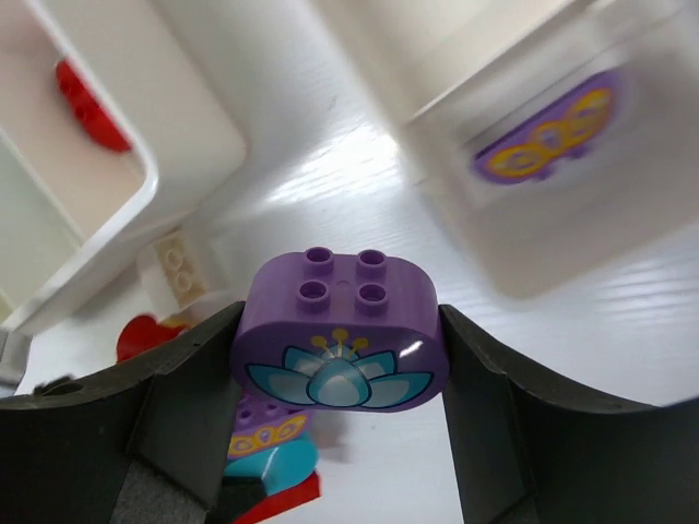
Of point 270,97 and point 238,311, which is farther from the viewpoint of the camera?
point 270,97

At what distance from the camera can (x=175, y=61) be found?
0.730ft

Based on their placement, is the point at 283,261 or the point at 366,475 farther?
the point at 366,475

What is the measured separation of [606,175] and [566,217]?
0.026 meters

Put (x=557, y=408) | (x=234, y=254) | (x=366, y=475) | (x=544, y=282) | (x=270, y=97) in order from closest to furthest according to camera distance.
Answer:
(x=557, y=408) < (x=544, y=282) < (x=270, y=97) < (x=234, y=254) < (x=366, y=475)

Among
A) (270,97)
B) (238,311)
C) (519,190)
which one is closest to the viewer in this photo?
(238,311)

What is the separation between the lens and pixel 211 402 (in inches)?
4.26

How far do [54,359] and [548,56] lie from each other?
1.428 feet

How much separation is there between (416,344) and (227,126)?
18.0cm

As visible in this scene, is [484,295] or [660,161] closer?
[660,161]

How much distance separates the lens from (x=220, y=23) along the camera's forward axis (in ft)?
0.752

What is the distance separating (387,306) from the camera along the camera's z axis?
11.5cm

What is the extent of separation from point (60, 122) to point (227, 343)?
20.5 cm

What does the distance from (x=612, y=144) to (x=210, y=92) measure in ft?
0.688

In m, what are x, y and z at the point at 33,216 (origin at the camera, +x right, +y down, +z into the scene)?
(-0.225, -0.029, 0.293)

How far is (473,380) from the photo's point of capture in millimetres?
97

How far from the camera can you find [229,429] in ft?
0.404

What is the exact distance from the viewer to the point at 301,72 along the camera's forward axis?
8.88 inches

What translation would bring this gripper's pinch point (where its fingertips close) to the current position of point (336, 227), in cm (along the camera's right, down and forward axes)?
(-0.7, -3.7, 10.1)

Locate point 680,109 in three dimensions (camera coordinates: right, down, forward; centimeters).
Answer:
(13.9, -6.4, 18.2)

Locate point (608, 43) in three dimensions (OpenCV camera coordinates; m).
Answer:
(0.107, -0.093, 0.182)

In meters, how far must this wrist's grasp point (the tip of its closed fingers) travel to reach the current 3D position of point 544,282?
0.084

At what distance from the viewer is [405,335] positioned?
11.2 centimetres

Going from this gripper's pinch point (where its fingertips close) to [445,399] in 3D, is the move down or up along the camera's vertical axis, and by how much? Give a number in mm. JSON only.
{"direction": "down", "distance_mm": 23}

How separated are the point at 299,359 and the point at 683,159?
18.9 centimetres

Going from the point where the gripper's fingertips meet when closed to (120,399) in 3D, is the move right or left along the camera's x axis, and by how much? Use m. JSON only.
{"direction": "left", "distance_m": 0.033}

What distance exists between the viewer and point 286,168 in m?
0.247
